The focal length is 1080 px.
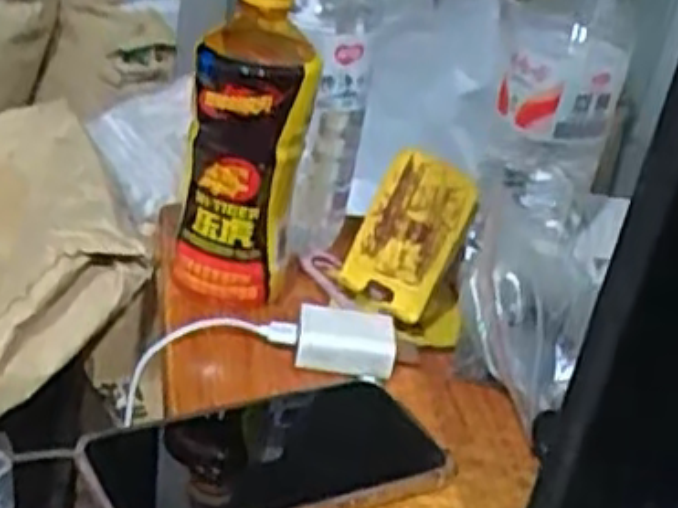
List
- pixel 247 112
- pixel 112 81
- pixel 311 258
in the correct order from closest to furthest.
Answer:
pixel 247 112
pixel 311 258
pixel 112 81

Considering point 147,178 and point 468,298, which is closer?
point 468,298

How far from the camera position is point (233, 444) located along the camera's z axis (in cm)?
67.1

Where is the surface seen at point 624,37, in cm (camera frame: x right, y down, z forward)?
(16.8, -12.8, 66.6)

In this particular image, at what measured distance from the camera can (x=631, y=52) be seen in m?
0.674

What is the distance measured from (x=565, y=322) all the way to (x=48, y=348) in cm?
34.3

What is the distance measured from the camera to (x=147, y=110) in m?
1.024

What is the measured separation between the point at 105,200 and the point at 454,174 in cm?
29.1

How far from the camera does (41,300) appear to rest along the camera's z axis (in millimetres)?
729

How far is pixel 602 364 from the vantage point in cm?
38.2

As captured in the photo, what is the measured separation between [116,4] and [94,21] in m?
0.036

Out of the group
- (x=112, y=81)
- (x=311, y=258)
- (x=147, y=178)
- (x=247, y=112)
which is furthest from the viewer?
(x=112, y=81)

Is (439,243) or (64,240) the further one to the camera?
(64,240)

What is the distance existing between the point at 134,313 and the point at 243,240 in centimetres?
22.5

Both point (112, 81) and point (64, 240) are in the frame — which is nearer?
point (64, 240)

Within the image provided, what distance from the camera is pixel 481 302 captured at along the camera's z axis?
0.598 metres

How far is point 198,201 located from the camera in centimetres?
60.7

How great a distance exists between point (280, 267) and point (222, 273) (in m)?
0.037

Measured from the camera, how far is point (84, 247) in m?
0.741

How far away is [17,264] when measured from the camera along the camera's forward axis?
76.4 cm

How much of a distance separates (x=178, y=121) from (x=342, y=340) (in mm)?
580

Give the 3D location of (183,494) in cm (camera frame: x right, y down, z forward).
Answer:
(-10.3, 16.0, 70.7)

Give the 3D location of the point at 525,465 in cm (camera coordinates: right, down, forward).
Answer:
(9.3, 10.6, 54.9)
